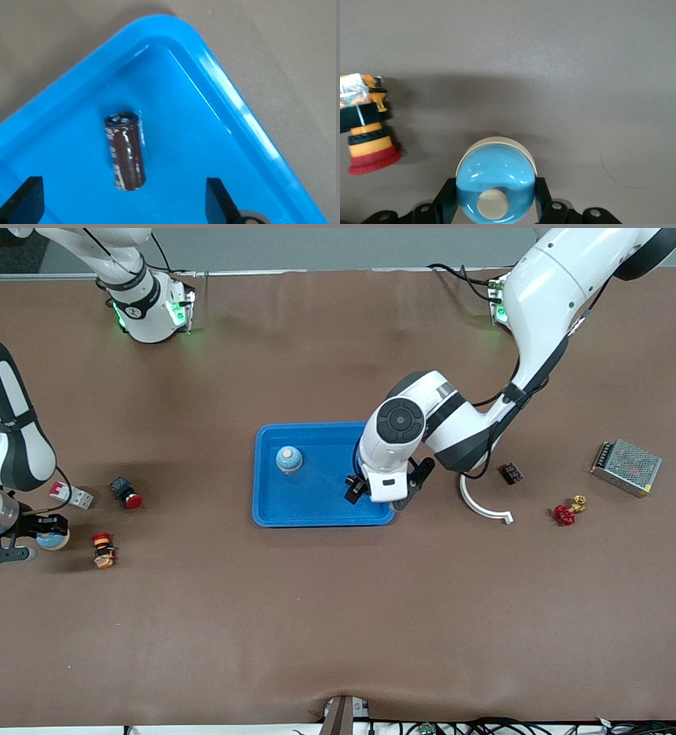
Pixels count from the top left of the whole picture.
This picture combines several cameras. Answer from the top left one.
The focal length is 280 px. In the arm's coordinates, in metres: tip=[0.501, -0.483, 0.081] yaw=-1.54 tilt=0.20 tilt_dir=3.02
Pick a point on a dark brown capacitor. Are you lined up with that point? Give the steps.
Dark brown capacitor: at (124, 152)
Spot straight below the gripper: (131, 145)
Gap right in the picture ≈ -0.005 m
Gap up in the picture ≈ -0.006 m
Picture right, in the arm's axes = (cos(yaw), sin(yaw)) = (cos(-1.54), sin(-1.54)) = (0.031, -1.000)
Picture up, in the arm's axes = (-sin(yaw), cos(yaw)) = (1.000, 0.031)
Move = gap right × picture right + gap up × picture up = -0.005 × (0.031, -1.000) + (-0.006) × (1.000, 0.031) = (-0.006, 0.005) m
New position = tip + move = (0.501, -0.483) + (-0.006, 0.005) = (0.495, -0.478) m
Distance to move = √((-0.006)² + 0.005²) = 0.008 m
Lined up (within 0.02 m)? 0.008 < 0.02, so yes
